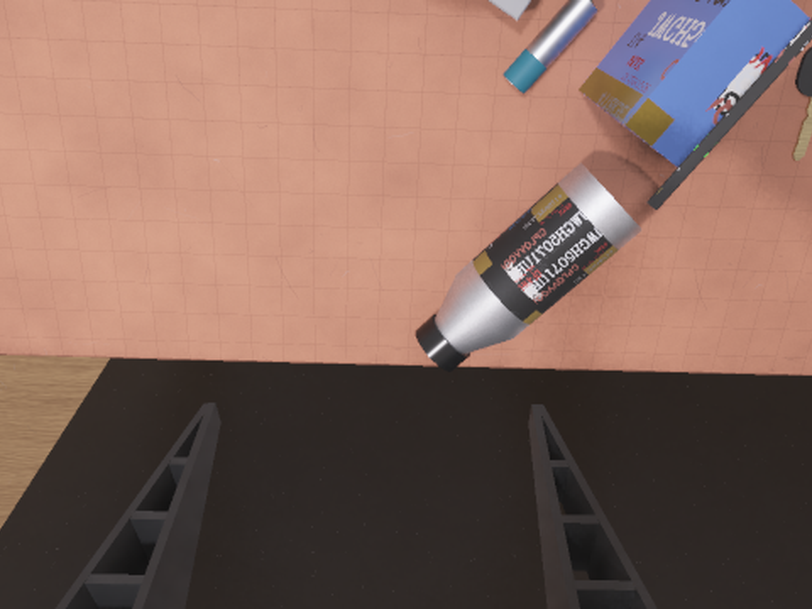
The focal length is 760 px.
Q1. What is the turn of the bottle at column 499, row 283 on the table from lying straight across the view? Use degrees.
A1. 45

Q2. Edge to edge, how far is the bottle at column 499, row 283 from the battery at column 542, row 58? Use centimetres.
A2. 4.4

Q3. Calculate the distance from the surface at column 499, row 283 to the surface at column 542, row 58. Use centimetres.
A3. 10.9

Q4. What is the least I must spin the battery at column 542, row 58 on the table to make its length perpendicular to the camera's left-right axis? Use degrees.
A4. 44

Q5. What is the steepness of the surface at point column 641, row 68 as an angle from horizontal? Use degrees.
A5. 90

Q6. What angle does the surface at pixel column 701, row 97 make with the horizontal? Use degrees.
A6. 0

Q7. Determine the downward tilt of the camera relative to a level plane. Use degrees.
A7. 64

